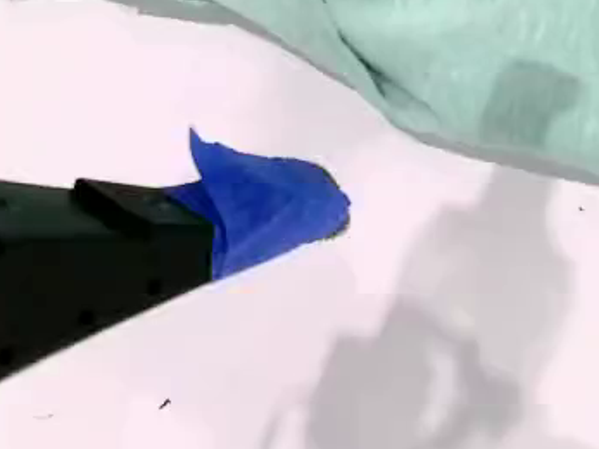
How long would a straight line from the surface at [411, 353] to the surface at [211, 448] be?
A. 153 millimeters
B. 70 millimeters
B. 70 millimeters
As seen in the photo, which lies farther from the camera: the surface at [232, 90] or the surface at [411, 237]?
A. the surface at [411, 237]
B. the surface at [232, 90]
B. the surface at [232, 90]
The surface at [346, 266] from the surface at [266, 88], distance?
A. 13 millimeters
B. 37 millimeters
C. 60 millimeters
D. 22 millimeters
C. 60 millimeters
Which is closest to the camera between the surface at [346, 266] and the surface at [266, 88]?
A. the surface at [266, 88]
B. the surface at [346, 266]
B. the surface at [346, 266]
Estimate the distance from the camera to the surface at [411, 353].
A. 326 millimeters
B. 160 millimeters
B. 160 millimeters
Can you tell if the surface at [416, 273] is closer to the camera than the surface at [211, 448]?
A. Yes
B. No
A. Yes
